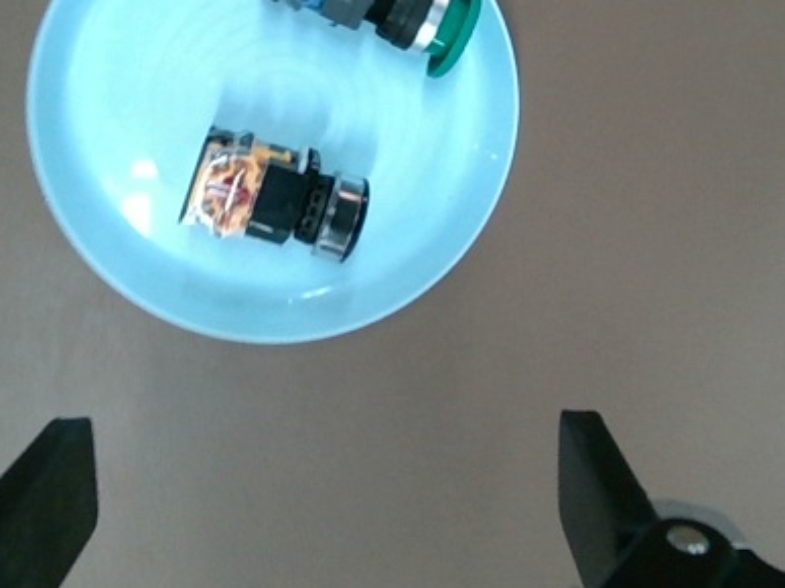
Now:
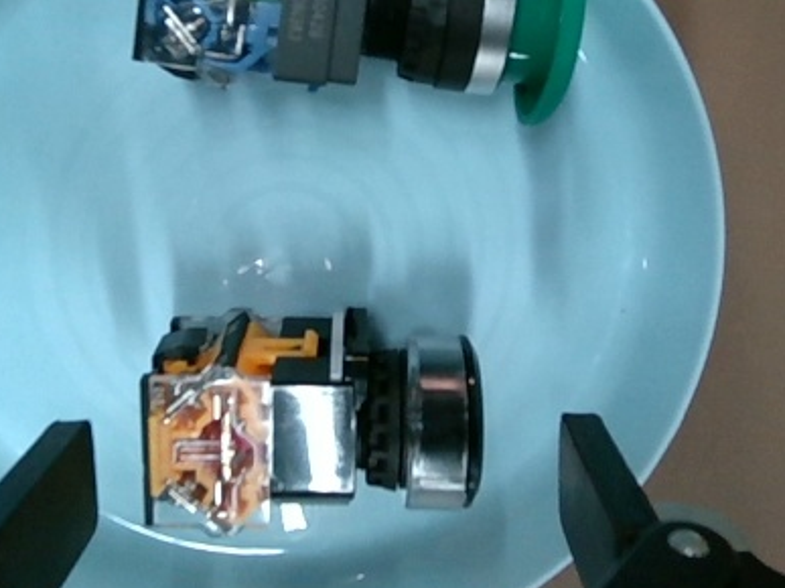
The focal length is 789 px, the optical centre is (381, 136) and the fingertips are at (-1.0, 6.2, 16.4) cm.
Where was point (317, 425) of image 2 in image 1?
[283, 193]
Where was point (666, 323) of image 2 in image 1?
[466, 210]
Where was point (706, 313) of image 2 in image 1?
[487, 210]
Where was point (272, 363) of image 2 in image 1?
[267, 158]
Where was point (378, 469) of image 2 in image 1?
[306, 225]
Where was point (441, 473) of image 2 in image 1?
[335, 239]
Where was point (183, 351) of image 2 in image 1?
[221, 139]
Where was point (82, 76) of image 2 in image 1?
out of view
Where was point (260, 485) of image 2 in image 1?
[244, 217]
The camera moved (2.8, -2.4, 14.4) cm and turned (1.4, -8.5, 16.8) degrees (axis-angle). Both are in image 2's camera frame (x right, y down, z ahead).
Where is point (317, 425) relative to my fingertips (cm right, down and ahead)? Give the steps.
Same point in image 1: (283, 193)
Lens distortion: small
With the camera's turn undone = (283, 193) rotated by (-1.4, 8.5, -16.8) degrees = (422, 221)
Parallax in y = 221 - 425 = -204 px
Pixels from centre = 221 - 136 = 85 px
Depth = (focal length × move down - pixels from centre × move ahead) / parallax = (789 × (-2.4) - 85 × 14.4) / (-204) = (-1893.6 - 1224) / (-204) = -3117.6 / (-204) = 15.3 cm
Right of the camera = (x - centre x) × depth / focal length = (317 - 381) × 15.3 / 789 = -1.2 cm
Down from the camera = (y - centre y) × depth / focal length = (425 - 136) × 15.3 / 789 = 5.6 cm
Offset = (right, down, depth) - fingertips = (-1.2, 5.6, 15.3) - (-1.0, 6.2, 16.4) = (-0.2, -0.6, -1.1) cm
Between the fingers? yes
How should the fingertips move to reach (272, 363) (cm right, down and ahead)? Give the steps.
Same point in image 1: (267, 158)
Lens distortion: small
With the camera's turn undone = (267, 158) rotated by (-1.4, 8.5, -16.8) degrees = (397, 192)
Parallax in y = 192 - 363 = -171 px
Pixels from centre = 192 - 136 = 56 px
Depth = (focal length × move down - pixels from centre × move ahead) / parallax = (789 × (-2.4) - 56 × 14.4) / (-171) = (-1893.6 - 806.4) / (-171) = -2700 / (-171) = 15.8 cm
Right of the camera = (x - centre x) × depth / focal length = (272 - 381) × 15.8 / 789 = -2.2 cm
Down from the camera = (y - centre y) × depth / focal length = (363 - 136) × 15.8 / 789 = 4.5 cm
Offset = (right, down, depth) - fingertips = (-2.2, 4.5, 15.8) - (-1.0, 6.2, 16.4) = (-1.2, -1.7, -0.6) cm
Between the fingers? maybe
